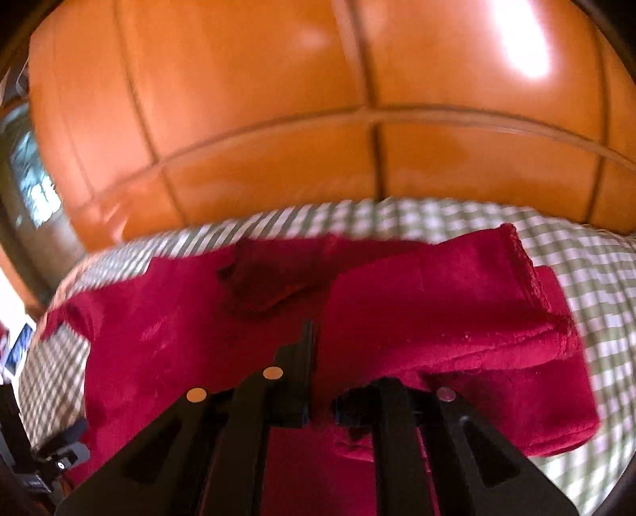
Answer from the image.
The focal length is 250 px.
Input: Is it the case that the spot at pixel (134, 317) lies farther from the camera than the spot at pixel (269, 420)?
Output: yes
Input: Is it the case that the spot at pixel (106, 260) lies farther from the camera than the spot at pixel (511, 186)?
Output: yes
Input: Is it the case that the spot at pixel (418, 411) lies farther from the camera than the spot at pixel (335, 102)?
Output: no
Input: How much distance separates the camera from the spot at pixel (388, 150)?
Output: about 28.1 cm
